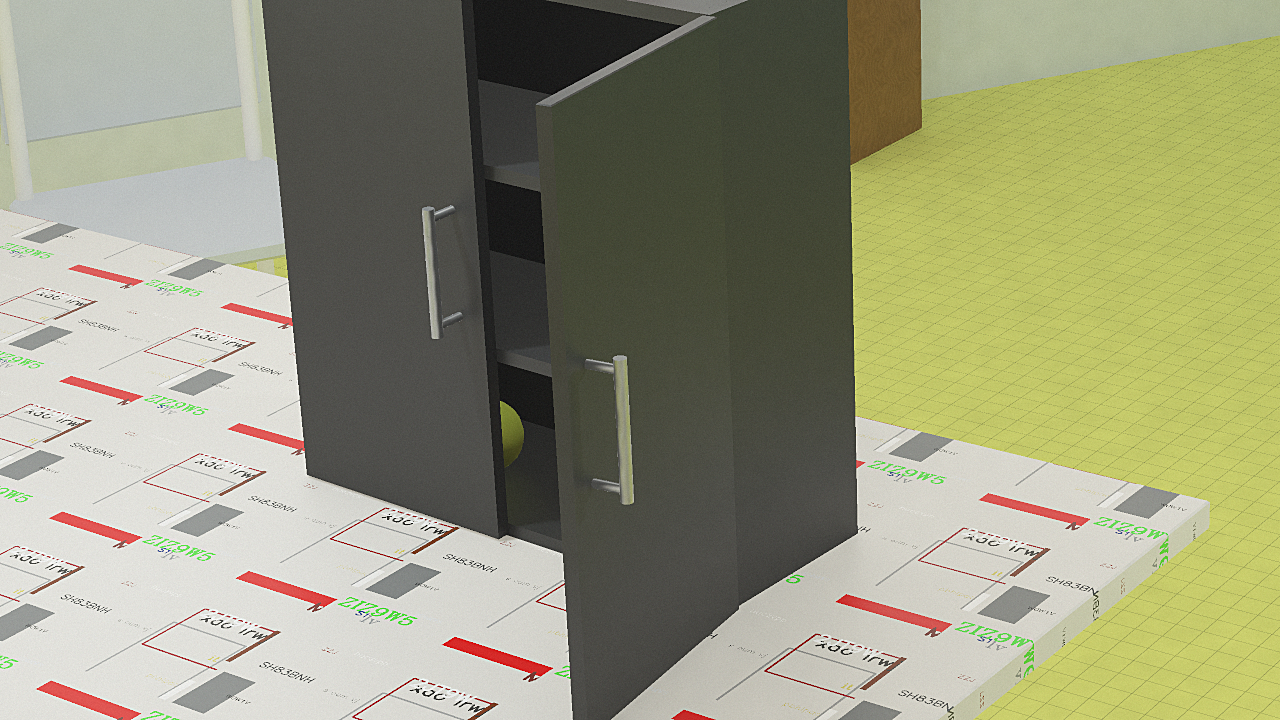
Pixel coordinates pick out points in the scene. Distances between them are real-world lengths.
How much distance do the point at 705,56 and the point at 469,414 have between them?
1.604ft

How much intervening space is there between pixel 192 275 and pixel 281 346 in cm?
26.3

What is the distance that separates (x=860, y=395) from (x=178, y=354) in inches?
80.20

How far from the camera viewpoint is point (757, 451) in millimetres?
2623

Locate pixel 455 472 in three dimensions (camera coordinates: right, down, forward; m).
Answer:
(-0.170, 0.104, 2.800)

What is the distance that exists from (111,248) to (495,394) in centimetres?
98.0

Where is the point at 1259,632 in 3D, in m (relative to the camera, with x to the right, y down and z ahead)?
(0.869, 0.382, 4.257)

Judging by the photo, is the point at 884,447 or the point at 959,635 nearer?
the point at 959,635

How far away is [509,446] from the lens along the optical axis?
9.435 ft

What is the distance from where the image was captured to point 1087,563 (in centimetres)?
269.7

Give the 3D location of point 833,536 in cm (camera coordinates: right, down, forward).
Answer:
(17.5, 16.0, 274.4)

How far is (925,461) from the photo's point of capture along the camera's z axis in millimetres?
2914

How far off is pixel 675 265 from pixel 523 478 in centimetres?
50.5

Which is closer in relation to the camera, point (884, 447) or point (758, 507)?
point (758, 507)

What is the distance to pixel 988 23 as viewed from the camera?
21.602ft

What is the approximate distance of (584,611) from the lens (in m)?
2.401

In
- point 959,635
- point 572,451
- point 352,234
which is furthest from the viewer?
point 352,234

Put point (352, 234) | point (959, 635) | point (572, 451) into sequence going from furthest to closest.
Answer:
point (352, 234)
point (959, 635)
point (572, 451)

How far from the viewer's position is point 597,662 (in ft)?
7.982

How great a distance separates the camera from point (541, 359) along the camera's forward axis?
2.702 metres

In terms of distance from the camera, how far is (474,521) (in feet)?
9.202

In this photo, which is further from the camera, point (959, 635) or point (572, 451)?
point (959, 635)

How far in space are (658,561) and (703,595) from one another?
0.095m
